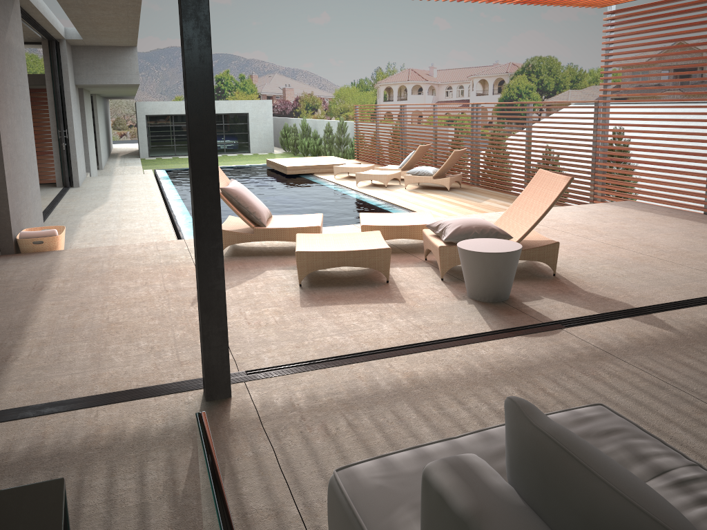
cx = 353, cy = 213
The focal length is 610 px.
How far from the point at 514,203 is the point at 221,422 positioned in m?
3.69

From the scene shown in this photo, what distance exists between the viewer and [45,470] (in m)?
2.44

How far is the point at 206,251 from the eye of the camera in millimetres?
2867

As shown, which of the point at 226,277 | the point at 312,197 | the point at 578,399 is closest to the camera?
the point at 578,399

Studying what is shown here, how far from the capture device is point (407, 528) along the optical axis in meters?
1.50

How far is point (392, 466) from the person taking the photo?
1759mm

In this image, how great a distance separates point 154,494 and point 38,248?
4794 millimetres

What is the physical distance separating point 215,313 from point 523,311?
7.45 feet

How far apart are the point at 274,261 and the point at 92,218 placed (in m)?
5.44

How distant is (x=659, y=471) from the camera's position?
1.69 metres

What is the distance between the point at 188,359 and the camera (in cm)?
353

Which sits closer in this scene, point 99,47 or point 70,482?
point 70,482

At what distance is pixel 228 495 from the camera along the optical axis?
7.42ft

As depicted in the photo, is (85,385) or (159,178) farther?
(159,178)

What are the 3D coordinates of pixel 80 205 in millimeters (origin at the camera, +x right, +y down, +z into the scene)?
(-5016, -144, 11209)

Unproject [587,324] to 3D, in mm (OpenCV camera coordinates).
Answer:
(1502, 713, 3920)

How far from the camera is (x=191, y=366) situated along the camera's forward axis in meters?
3.44

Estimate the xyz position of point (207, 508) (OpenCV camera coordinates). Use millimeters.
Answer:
(-191, 386, 799)

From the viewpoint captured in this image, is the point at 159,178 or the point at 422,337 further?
the point at 159,178

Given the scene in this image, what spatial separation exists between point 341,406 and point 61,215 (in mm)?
8803

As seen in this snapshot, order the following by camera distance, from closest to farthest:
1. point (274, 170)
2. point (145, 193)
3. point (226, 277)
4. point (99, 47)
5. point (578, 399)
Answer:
1. point (578, 399)
2. point (226, 277)
3. point (145, 193)
4. point (99, 47)
5. point (274, 170)

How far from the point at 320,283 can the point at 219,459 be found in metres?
2.57

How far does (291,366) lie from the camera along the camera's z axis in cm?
337
